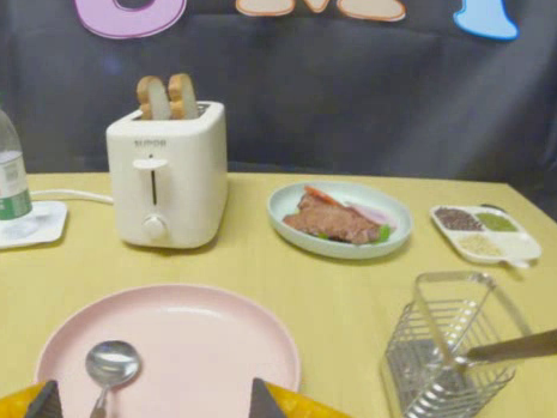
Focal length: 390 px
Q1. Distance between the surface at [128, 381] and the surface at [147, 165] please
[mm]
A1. 255

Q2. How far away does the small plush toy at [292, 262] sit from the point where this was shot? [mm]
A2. Not in the image

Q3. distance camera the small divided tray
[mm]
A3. 537

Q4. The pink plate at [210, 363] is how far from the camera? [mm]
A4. 300

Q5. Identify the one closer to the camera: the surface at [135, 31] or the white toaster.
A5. white toaster

